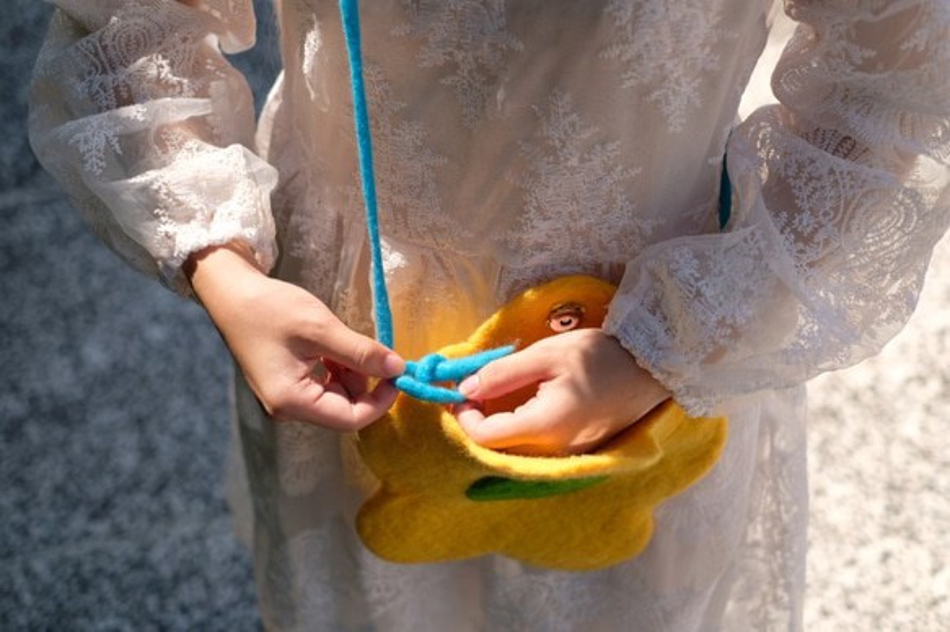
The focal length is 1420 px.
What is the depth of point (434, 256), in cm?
74.3
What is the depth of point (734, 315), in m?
0.679
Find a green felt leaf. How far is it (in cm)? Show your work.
Position in the image: (527, 487)
Edges: (465, 492), (606, 478)
Size in the image = √((606 - 465)² + (492 - 478)²) = 142 px
Actual size ≈ 7.0 cm
Depth = focal length × actual size / size in the image = 1420 × 7.0 / 142 = 70.0 cm
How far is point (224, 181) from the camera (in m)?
0.716
